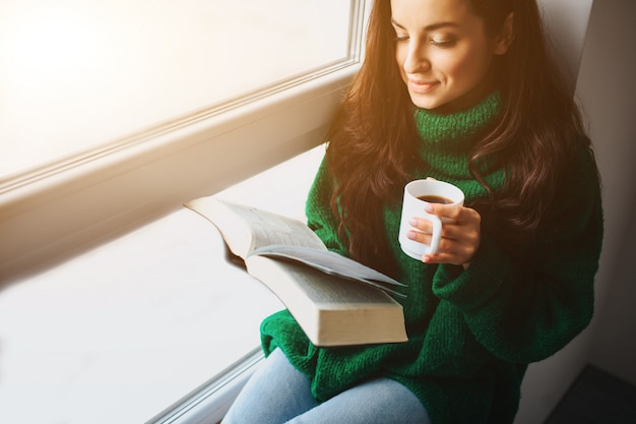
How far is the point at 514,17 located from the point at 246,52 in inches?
18.1

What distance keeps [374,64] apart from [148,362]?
78cm

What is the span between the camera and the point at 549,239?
0.95 meters

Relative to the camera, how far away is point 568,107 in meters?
0.97

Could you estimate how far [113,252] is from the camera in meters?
1.19

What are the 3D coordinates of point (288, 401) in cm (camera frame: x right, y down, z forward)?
(-5, 33, 104)

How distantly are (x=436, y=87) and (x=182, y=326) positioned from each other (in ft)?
2.53

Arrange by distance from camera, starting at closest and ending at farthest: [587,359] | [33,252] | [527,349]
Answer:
[33,252], [527,349], [587,359]

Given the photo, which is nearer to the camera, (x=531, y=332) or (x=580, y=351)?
(x=531, y=332)

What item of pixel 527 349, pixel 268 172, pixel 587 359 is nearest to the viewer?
pixel 527 349

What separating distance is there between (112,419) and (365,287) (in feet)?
2.20

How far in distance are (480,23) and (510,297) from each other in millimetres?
411

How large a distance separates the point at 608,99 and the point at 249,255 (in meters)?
0.81

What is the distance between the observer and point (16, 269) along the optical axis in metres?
0.79

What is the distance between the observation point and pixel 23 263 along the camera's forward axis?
0.79 metres

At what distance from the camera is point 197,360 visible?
1346mm

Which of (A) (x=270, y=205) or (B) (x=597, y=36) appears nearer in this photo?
(B) (x=597, y=36)

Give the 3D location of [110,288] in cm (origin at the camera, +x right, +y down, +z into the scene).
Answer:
(-41, 15, 120)

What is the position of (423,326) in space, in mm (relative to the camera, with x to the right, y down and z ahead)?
(184, 201, 1056)

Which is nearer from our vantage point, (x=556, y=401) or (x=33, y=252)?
(x=33, y=252)

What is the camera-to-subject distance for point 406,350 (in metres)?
1.01

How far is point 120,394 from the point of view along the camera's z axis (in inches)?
48.4

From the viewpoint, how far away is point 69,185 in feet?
2.60
